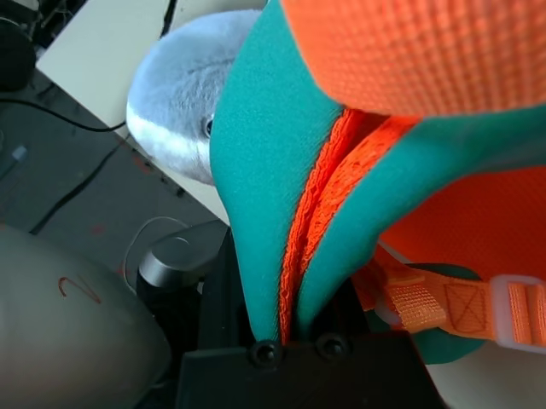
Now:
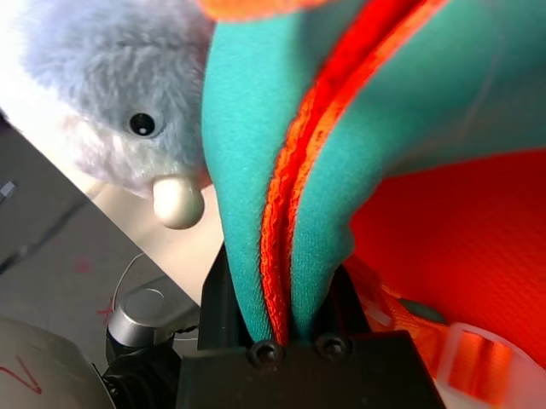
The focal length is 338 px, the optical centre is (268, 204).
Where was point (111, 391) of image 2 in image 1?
[152, 316]
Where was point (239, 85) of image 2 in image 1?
moved
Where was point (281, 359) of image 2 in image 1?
on the gripper
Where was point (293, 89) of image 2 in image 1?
moved
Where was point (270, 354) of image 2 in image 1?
on the gripper
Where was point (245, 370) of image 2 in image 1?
on the gripper
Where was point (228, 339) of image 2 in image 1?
on the gripper
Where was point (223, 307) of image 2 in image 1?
on the gripper
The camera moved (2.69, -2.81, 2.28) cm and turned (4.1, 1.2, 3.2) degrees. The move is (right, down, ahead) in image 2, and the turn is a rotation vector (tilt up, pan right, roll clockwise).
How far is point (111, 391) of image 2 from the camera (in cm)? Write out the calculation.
Match in image 1: (152, 316)
Lens distortion: small
Corrected for the turn = (152, 316) rotated by (-4.1, -1.2, -3.2) degrees = (148, 351)
Disparity in y = 351 - 391 = -40 px
Pixels from centre = 351 - 204 = 147 px
Depth = (focal length · move down - pixels from centre · move ahead) / disparity = (338 · (-2.81) - 147 · 2.28) / (-40) = (-949.78 - 335.16) / (-40) = -1284.94 / (-40) = 32.1 cm
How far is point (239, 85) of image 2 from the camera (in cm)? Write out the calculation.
Match in image 1: it moved, so can't triangulate
Depth by eye ≈ 6.0 cm
